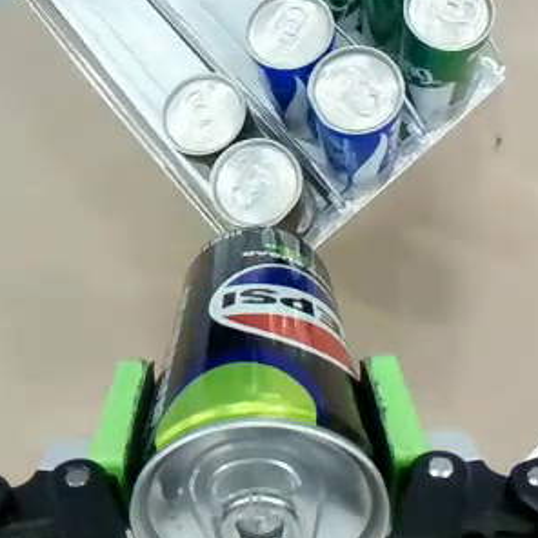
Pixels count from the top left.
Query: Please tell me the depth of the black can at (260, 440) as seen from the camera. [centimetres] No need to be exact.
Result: 10 centimetres from the camera.
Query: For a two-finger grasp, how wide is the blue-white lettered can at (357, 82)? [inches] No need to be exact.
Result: Around 2 inches, I'd say.
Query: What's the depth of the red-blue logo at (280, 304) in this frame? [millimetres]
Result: The depth is 146 millimetres.
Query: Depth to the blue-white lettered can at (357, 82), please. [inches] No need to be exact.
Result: Depth: 14 inches.
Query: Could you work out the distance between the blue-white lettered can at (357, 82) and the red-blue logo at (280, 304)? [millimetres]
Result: Straight line: 226 millimetres.
